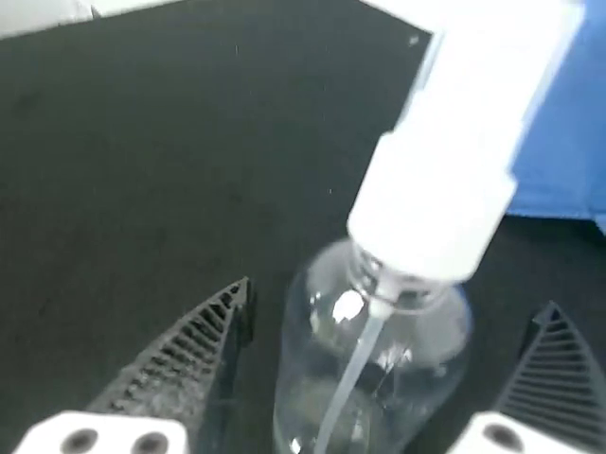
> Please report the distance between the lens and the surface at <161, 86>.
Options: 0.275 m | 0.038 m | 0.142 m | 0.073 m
0.275 m
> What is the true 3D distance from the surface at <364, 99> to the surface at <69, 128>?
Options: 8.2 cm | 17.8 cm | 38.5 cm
17.8 cm
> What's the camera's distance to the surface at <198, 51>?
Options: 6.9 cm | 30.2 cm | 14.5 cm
30.2 cm
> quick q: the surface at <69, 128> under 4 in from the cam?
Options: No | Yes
No
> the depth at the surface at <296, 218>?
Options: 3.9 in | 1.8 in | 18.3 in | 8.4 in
8.4 in
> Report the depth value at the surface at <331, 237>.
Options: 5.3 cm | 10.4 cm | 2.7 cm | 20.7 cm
20.7 cm
